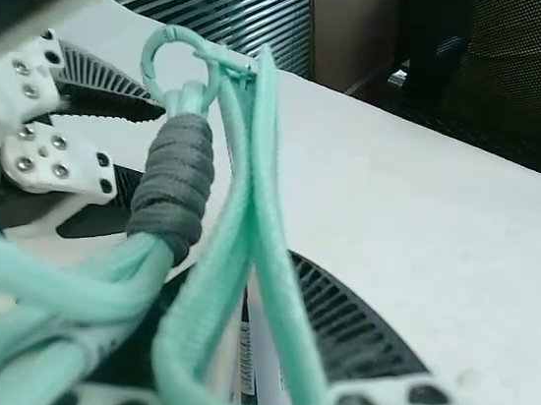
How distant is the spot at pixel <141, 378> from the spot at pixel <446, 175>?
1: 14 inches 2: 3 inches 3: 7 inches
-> 1
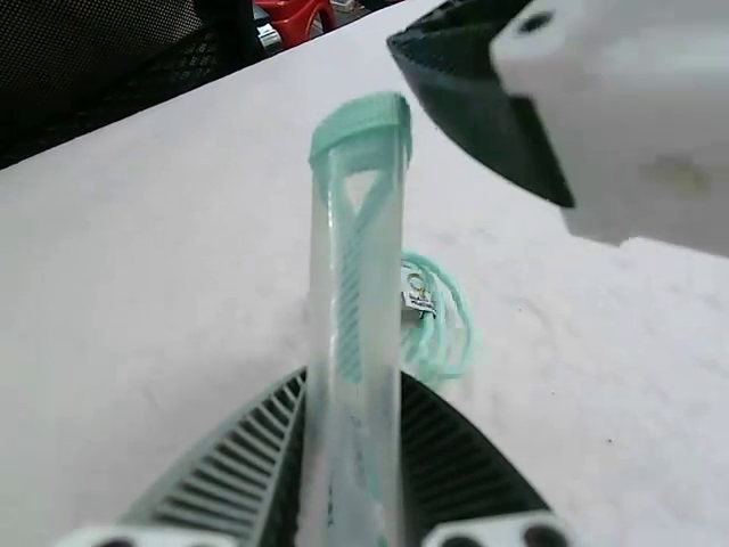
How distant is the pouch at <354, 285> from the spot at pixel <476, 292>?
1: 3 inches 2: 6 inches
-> 2
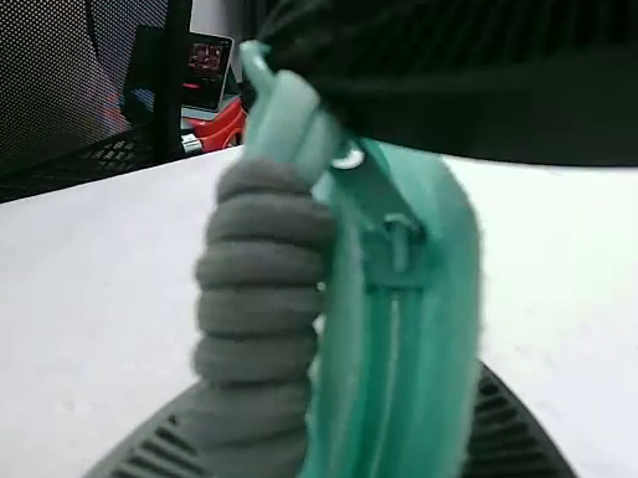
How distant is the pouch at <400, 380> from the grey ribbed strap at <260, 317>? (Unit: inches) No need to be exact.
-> 1 inch
